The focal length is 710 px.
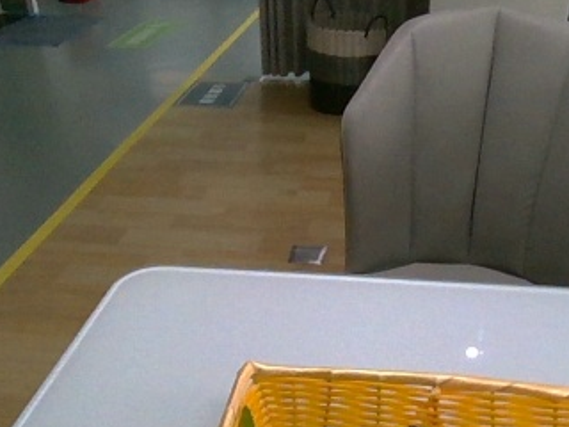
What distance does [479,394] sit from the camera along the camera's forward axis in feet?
1.607

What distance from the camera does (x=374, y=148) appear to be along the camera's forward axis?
40.47 inches

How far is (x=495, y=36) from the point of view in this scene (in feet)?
3.328

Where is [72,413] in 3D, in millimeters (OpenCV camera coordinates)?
(-182, 172, 613)

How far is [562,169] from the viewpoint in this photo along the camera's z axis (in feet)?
3.207

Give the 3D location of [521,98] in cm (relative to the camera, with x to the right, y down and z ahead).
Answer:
(33.4, -16.1, 99.7)

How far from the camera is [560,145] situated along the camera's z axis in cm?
97.7

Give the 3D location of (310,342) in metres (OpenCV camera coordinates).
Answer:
(0.025, 0.127, 0.691)

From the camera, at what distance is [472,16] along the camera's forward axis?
102.2 centimetres

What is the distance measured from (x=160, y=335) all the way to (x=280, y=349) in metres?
0.124

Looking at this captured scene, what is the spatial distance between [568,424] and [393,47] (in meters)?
0.676

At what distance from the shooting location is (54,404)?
24.70 inches

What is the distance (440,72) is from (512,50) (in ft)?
0.343

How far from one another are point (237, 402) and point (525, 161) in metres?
0.677

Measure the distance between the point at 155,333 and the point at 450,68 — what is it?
57.5 cm

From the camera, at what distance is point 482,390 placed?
0.490 metres

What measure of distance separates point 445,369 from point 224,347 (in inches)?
8.44

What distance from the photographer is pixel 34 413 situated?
2.022ft
